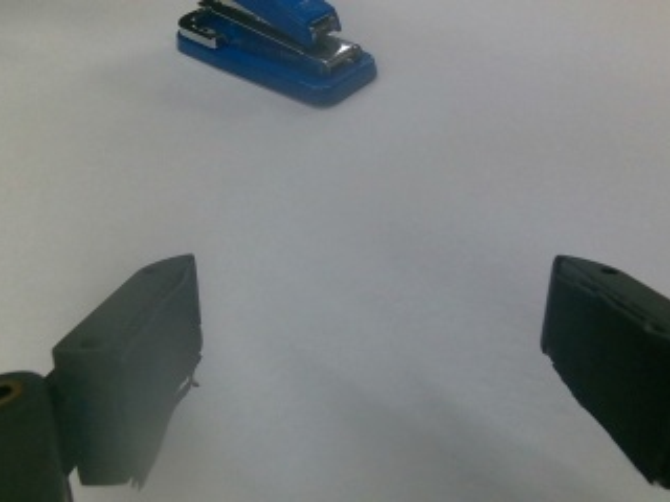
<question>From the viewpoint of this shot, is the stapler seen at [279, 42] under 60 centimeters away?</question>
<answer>yes</answer>
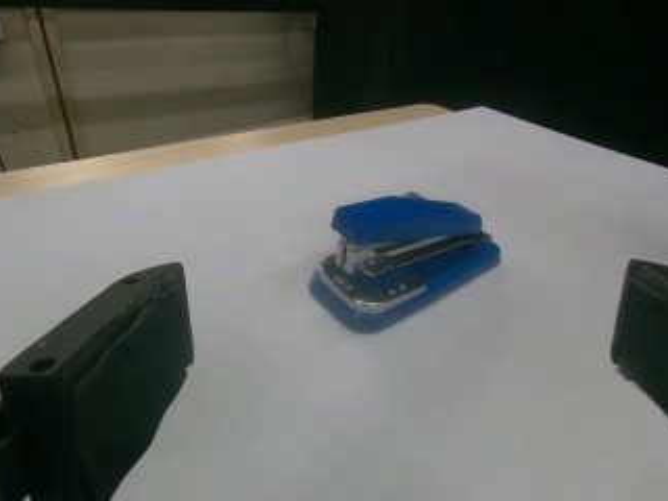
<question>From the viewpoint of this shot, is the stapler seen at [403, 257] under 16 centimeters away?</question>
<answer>no</answer>
